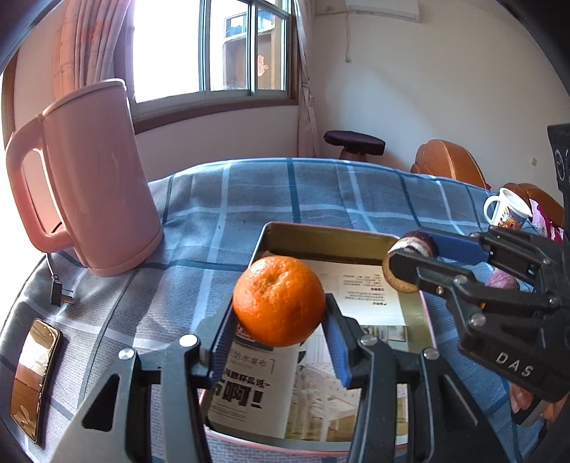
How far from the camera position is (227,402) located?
0.387ft

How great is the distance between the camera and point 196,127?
105.5cm

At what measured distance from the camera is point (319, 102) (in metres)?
2.09

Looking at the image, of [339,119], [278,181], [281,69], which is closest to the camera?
[278,181]

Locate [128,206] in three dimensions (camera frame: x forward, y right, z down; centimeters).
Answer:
(21.5, -18.2, -4.6)

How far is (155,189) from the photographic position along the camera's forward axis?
33.7 cm

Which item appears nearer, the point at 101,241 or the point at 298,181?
the point at 101,241

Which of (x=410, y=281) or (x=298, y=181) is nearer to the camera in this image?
(x=410, y=281)

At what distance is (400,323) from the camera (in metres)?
0.17

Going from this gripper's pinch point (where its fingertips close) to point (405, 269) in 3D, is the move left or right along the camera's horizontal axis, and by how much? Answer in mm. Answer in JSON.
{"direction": "right", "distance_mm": 74}

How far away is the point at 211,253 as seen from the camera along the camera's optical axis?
248 mm

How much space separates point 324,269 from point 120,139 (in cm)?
28.1

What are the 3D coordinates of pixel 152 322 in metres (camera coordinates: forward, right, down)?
(0.173, -0.120, 0.075)

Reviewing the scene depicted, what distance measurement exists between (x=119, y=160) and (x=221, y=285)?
7.42 inches

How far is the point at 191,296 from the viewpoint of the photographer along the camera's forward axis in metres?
0.20

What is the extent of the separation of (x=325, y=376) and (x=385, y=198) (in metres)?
0.29

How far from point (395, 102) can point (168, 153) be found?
2.22 metres

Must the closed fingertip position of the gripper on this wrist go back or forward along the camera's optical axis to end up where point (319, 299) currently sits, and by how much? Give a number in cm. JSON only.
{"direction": "back", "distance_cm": 3.3}

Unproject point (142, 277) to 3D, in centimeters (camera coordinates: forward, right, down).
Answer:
(21.6, -15.9, 4.0)

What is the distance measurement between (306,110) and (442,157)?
4.852 ft

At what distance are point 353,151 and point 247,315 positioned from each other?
2061 mm

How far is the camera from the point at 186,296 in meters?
0.20

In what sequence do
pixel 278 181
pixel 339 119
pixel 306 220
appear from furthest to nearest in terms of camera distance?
pixel 339 119
pixel 278 181
pixel 306 220

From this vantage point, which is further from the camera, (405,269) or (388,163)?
(388,163)

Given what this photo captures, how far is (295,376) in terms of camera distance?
0.14 m

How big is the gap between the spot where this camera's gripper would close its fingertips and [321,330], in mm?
71

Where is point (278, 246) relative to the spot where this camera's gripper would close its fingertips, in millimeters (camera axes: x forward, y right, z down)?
(112, 0, -32)
